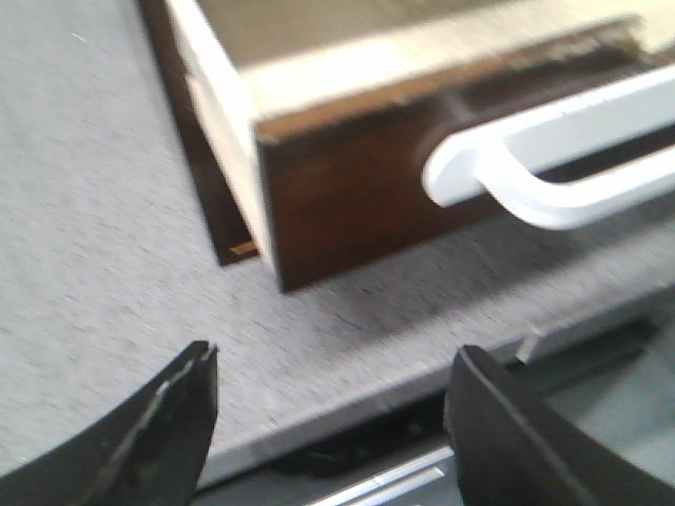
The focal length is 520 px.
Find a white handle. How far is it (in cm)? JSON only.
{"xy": [493, 157], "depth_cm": 17.4}
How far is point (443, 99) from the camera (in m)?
0.158
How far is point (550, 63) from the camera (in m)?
0.165
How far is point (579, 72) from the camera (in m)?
0.173
